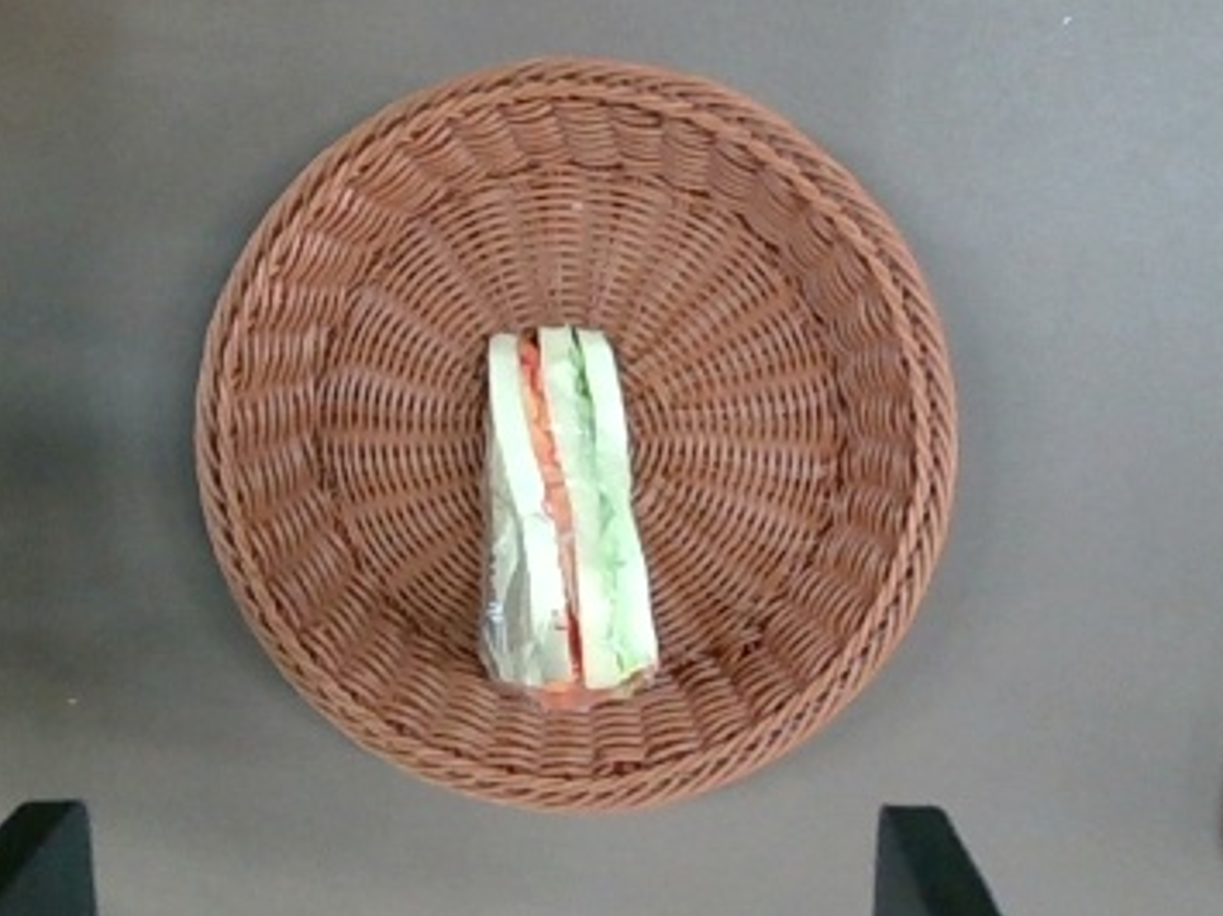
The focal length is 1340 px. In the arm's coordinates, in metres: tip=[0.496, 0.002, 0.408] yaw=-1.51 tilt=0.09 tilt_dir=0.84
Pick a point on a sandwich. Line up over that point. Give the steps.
Sandwich: pixel (570, 514)
Going straight down, the gripper lands at: (613, 442)
Offset right in the image ≈ -0.015 m
Offset up in the image ≈ -0.023 m
Image right, in the arm's axes = (cos(yaw), sin(yaw)) = (cos(-1.51), sin(-1.51)) = (0.061, -0.998)
Image up, in the arm's axes = (-sin(yaw), cos(yaw)) = (0.998, 0.061)
Move = offset right × image right + offset up × image up = -0.015 × (0.061, -0.998) + (-0.023) × (0.998, 0.061) = (-0.024, 0.014) m
New position = tip + move = (0.496, 0.002) + (-0.024, 0.014) = (0.472, 0.016) m
Length of the move = √((-0.024)² + 0.014²) = 0.028 m
Already lined up (within 0.02 m)? 0.028 ≥ 0.02, so no
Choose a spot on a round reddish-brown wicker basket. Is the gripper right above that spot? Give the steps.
Round reddish-brown wicker basket: pixel (315, 315)
Going straight down, the gripper lands at: (613, 442)
Offset right in the image ≈ -0.124 m
Offset up in the image ≈ 0.047 m
Image right, in the arm's axes = (cos(yaw), sin(yaw)) = (cos(-1.51), sin(-1.51)) = (0.061, -0.998)
Image up, in the arm's axes = (-sin(yaw), cos(yaw)) = (0.998, 0.061)
Move = offset right × image right + offset up × image up = -0.124 × (0.061, -0.998) + 0.047 × (0.998, 0.061) = (0.039, 0.127) m
New position = tip + move = (0.496, 0.002) + (0.039, 0.127) = (0.535, 0.129) m
Length of the move = √(0.039² + 0.127²) = 0.133 m
Lined up (within 0.02 m)? 0.133 ≥ 0.02, so no
